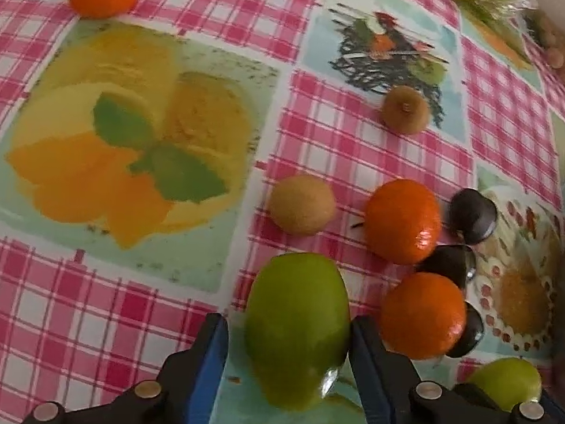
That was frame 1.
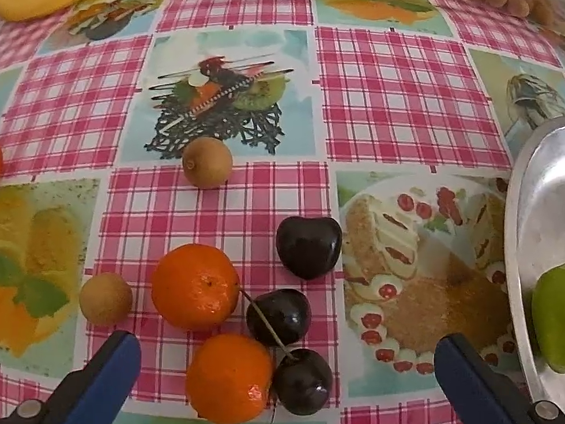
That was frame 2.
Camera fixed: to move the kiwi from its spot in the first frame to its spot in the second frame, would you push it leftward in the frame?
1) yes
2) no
1) yes
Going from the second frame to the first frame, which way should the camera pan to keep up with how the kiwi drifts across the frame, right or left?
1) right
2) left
1) right
